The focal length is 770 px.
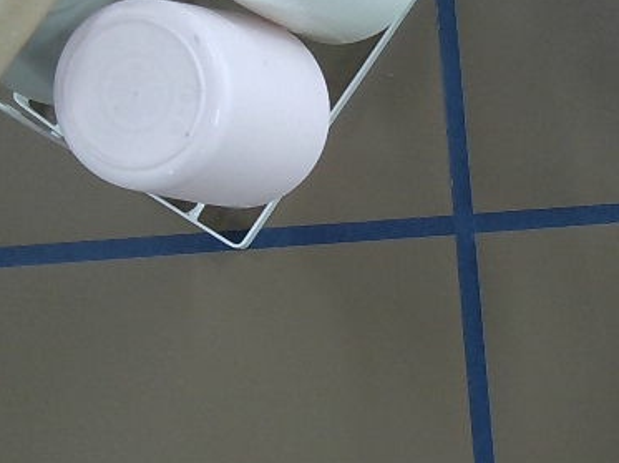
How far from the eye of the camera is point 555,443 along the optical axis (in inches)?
14.62

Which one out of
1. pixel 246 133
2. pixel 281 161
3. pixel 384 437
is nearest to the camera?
pixel 246 133

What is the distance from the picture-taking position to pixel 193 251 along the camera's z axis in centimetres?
39.1

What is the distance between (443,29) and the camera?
1.284ft

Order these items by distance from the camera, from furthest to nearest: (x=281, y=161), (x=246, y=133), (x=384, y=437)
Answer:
(x=384, y=437), (x=281, y=161), (x=246, y=133)

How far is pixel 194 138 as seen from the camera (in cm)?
23.1

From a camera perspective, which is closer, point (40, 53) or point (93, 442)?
point (40, 53)

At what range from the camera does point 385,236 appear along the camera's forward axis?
38.5cm

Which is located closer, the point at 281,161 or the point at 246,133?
the point at 246,133

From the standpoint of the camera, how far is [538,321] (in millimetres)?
376

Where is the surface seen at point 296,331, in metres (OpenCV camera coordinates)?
(-0.006, 0.049, 0.385)

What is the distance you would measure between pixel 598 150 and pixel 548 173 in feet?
0.094

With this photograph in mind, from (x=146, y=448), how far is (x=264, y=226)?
0.121m

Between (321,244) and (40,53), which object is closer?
(40,53)

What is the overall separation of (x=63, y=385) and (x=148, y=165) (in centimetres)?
19.6

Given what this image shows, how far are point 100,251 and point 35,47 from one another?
0.160m

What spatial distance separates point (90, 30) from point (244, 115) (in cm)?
5.1

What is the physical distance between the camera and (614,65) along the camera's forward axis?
383 mm

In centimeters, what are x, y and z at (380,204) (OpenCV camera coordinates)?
(3.6, -1.3, 38.7)

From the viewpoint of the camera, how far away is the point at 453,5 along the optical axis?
39.2cm

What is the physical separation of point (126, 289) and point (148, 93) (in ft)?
0.587

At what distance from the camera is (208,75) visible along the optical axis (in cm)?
22.9

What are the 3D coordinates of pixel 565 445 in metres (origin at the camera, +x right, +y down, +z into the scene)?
(0.126, 0.106, 0.371)
